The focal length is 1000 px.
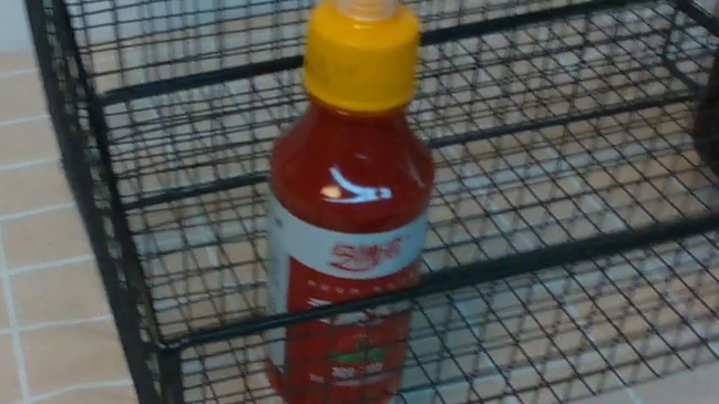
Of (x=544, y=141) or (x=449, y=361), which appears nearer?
(x=449, y=361)

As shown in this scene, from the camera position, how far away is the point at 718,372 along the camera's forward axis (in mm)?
430

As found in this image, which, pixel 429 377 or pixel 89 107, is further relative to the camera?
pixel 429 377

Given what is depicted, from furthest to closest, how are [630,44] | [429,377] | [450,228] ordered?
[630,44] → [450,228] → [429,377]

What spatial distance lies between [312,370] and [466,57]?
0.323 m

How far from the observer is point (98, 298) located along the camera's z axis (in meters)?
0.436

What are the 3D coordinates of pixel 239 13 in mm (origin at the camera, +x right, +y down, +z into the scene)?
(-75, -118, 626)

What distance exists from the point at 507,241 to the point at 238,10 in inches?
9.80

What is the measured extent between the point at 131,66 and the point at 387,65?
32.3cm

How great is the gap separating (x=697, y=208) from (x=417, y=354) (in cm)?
17.7

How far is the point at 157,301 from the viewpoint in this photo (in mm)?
434

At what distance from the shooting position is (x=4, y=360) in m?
0.404

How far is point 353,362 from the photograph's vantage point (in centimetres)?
32.4

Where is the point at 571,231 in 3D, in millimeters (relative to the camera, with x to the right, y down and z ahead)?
(99, 15, 492)

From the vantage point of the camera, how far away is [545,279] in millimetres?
462

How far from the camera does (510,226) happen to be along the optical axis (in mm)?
492

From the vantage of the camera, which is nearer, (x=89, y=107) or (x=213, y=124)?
(x=89, y=107)

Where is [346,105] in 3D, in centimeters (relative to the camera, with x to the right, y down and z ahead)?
(-0.4, -2.6, 27.6)

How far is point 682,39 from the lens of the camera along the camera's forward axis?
2.091 ft

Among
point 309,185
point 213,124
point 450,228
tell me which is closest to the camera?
point 309,185

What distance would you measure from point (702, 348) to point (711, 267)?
0.050 m

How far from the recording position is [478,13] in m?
0.644

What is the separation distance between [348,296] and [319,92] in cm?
6.5
